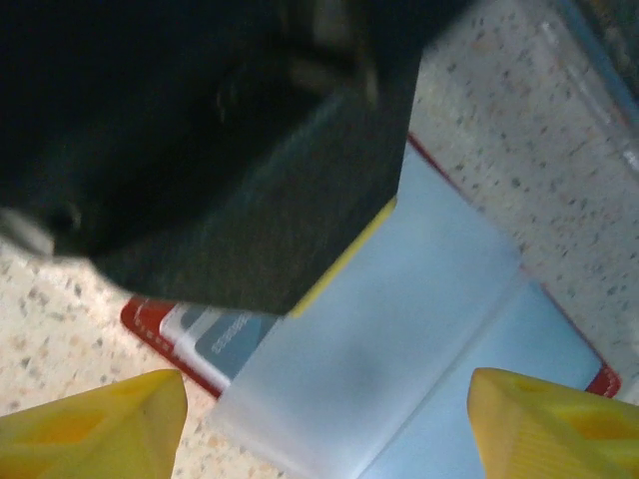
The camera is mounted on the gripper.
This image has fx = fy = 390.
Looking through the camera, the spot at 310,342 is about 12.3 cm away.
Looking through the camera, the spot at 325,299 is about 12.2 cm away.
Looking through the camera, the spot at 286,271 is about 6.7 cm away.
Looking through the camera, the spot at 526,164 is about 13.9 cm away.
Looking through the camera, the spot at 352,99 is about 5.7 cm away.
